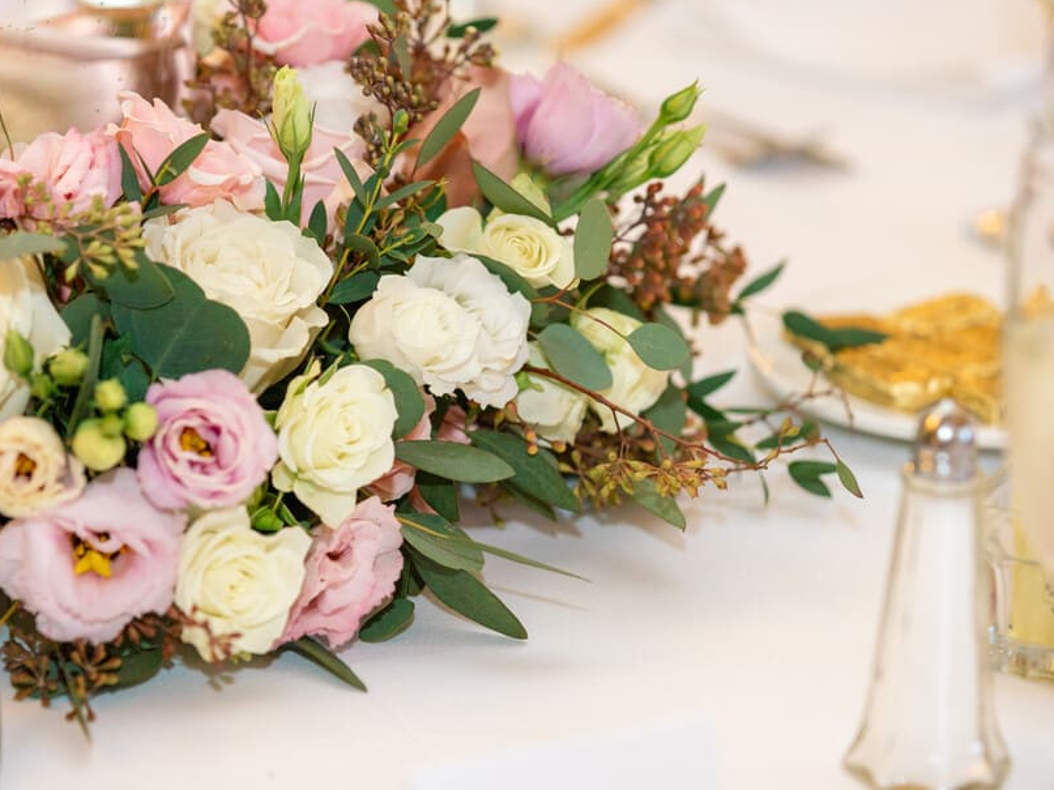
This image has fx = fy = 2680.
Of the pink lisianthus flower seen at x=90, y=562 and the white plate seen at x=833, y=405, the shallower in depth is the pink lisianthus flower.
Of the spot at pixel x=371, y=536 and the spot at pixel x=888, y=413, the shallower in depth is the spot at pixel x=371, y=536.
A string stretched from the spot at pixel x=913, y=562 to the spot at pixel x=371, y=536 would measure 167mm.
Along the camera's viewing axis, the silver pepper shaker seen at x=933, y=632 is 748mm out.
